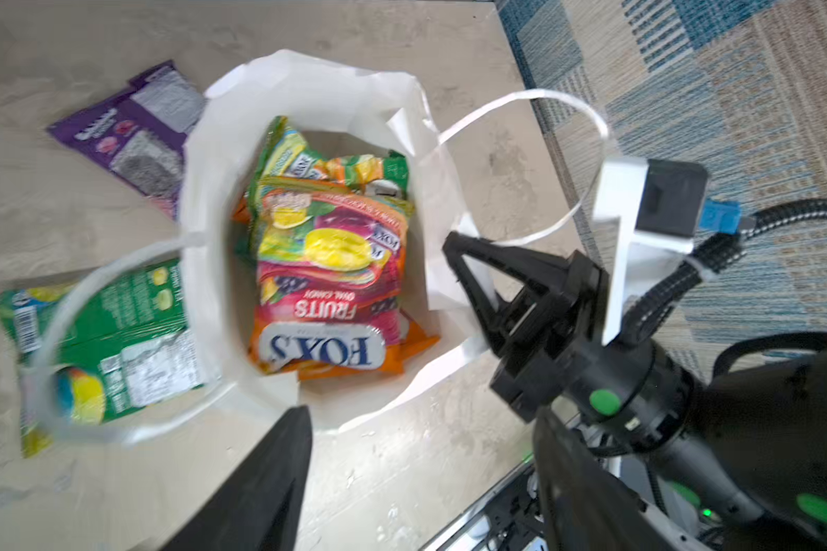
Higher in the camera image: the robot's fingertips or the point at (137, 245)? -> The point at (137, 245)
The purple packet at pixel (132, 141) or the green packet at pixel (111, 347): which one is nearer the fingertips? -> The green packet
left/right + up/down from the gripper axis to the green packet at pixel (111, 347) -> Left 28.1 cm, then down 15.2 cm
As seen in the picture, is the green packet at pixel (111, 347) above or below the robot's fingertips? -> Above
